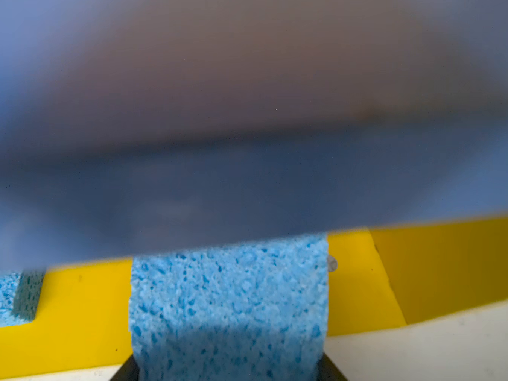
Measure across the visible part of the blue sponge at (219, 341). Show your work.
Real size ≈ 6.5 cm
Edge pixels: (131, 341), (323, 341)
Size in the image = 323 - 131 = 192 px
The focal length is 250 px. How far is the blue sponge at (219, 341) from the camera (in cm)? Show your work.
Distance from the camera = focal length × real size / size in the image = 250 × 6.5 / 192 = 8.5 cm
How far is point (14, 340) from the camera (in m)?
0.133
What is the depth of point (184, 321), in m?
0.088
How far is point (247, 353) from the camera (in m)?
0.084
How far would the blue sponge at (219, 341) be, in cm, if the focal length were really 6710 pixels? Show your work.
Distance from the camera = focal length × real size / size in the image = 6710 × 6.5 / 192 = 227.2 cm
